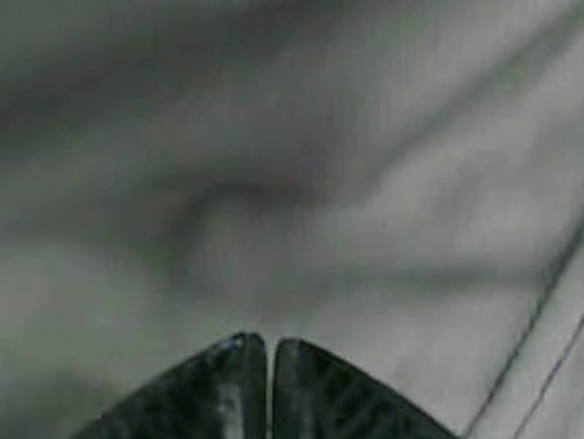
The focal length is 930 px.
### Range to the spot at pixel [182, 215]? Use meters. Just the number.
0.148

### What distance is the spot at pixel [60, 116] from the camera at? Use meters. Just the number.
0.146

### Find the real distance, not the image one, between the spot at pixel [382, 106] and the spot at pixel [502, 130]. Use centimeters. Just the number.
1.9

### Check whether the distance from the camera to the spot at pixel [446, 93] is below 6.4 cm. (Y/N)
N

